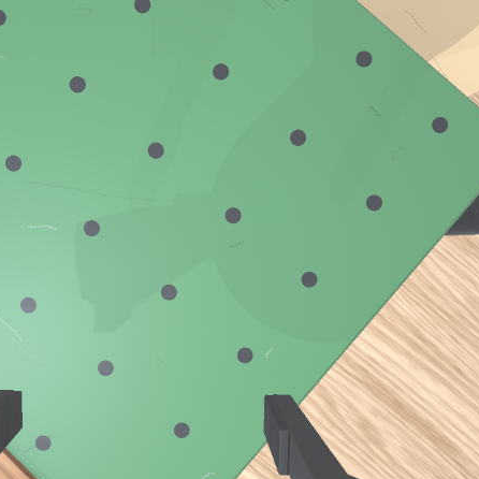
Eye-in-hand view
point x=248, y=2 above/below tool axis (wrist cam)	Up 142 millimetres.
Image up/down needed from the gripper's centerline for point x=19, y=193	Up.
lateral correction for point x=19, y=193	Left.
